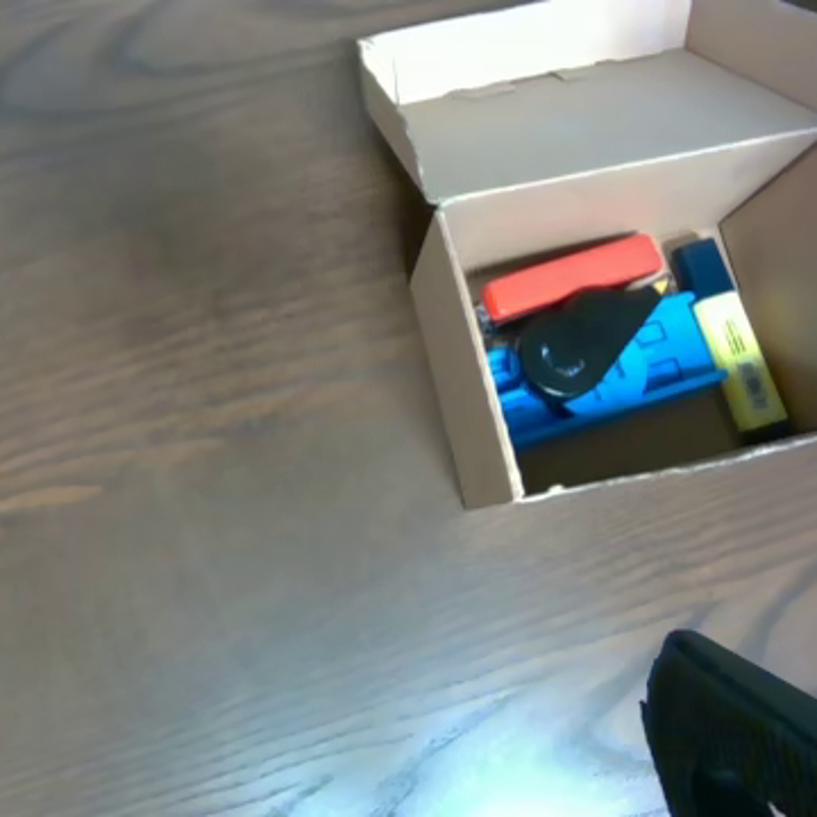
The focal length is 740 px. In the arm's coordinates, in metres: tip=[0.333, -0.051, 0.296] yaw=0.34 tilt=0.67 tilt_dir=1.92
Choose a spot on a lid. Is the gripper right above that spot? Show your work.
Lid: at (527, 94)
Where the gripper would land: (299, 594)
Error right in the image ≈ 0.125 m
Error up in the image ≈ 0.276 m
Image right, in the arm's axes = (cos(yaw), sin(yaw)) = (cos(0.34), sin(0.34)) = (0.943, 0.333)
Image up, in the arm's axes = (-sin(yaw), cos(yaw)) = (-0.333, 0.943)
Move = error right · image right + error up · image up = 0.125 · (0.943, 0.333) + 0.276 · (-0.333, 0.943) = (0.026, 0.302) m
New position = tip + move = (0.333, -0.051) + (0.026, 0.302) = (0.359, 0.251) m
Distance to move = √(0.026² + 0.302²) = 0.303 m
Lined up (within 0.02 m)? 0.303 ≥ 0.02, so no
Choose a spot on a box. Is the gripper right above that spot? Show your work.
Box: at (586, 121)
Where the gripper would land: (299, 594)
Error right in the image ≈ 0.144 m
Error up in the image ≈ 0.238 m
Image right, in the arm's axes = (cos(yaw), sin(yaw)) = (cos(0.34), sin(0.34)) = (0.943, 0.333)
Image up, in the arm's axes = (-sin(yaw), cos(yaw)) = (-0.333, 0.943)
Move = error right · image right + error up · image up = 0.144 · (0.943, 0.333) + 0.238 · (-0.333, 0.943) = (0.057, 0.272) m
New position = tip + move = (0.333, -0.051) + (0.057, 0.272) = (0.390, 0.221) m
Distance to move = √(0.057² + 0.272²) = 0.278 m
Lined up (within 0.02 m)? 0.278 ≥ 0.02, so no
